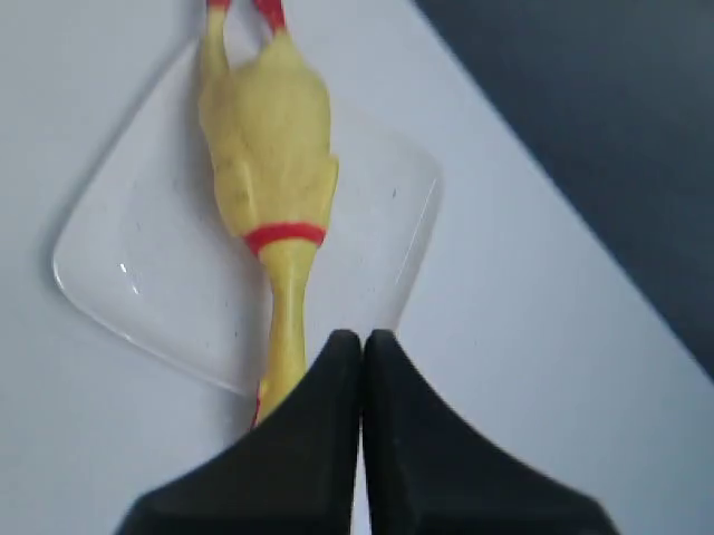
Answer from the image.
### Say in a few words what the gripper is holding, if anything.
Nothing that can be seen

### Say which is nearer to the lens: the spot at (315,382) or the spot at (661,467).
The spot at (315,382)

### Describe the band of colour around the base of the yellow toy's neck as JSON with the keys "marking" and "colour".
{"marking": "band", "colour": "red"}

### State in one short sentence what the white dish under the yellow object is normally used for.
It is normally used for serving or holding food.

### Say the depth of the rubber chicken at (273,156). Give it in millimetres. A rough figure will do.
~340 millimetres

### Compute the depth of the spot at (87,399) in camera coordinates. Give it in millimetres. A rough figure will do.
~354 millimetres

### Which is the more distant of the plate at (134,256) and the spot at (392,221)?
The spot at (392,221)

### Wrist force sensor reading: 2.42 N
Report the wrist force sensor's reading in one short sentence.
The wrist force sensor reads 2.42 N.

